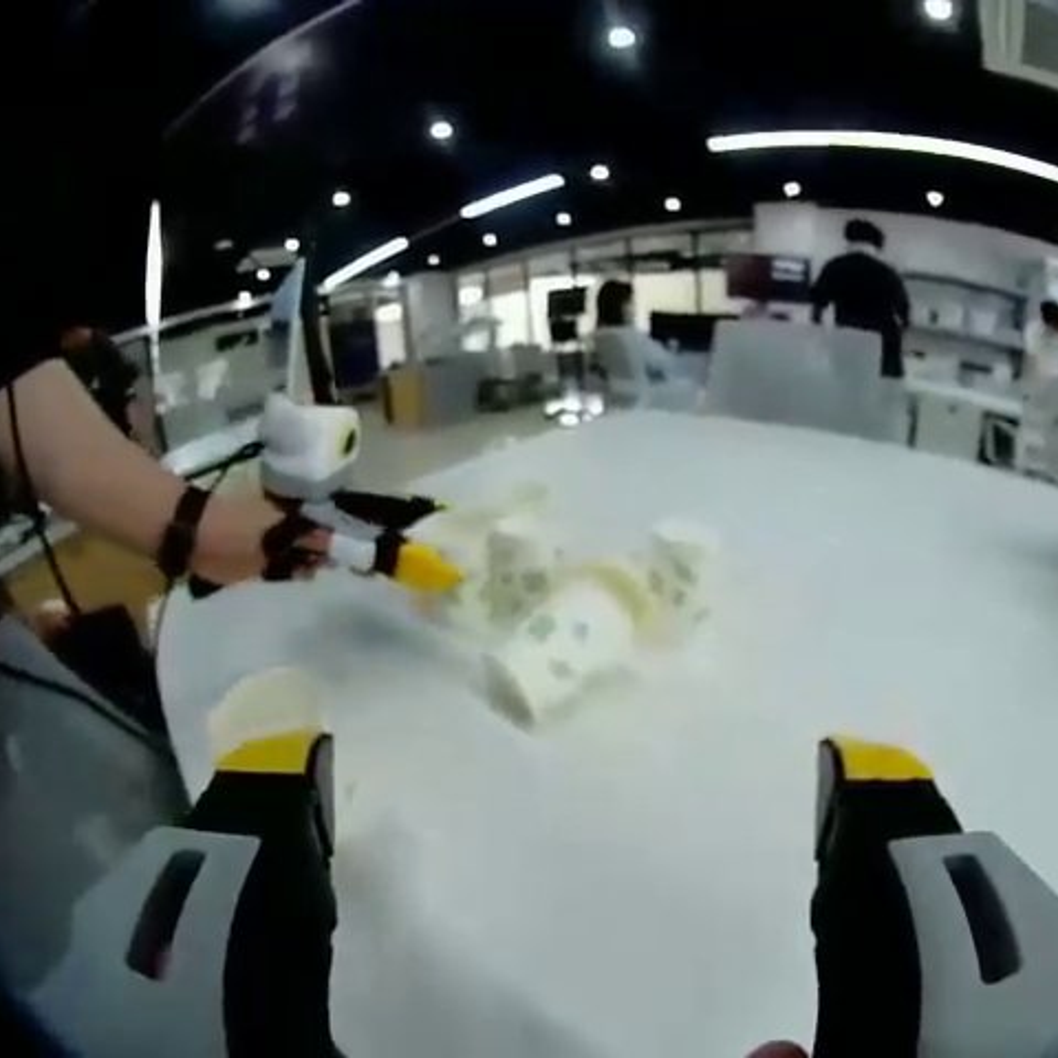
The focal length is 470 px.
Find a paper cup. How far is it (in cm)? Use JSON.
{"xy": [578, 633], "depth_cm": 27.8}
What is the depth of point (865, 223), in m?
1.585
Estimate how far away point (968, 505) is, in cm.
53.6
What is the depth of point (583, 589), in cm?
30.1
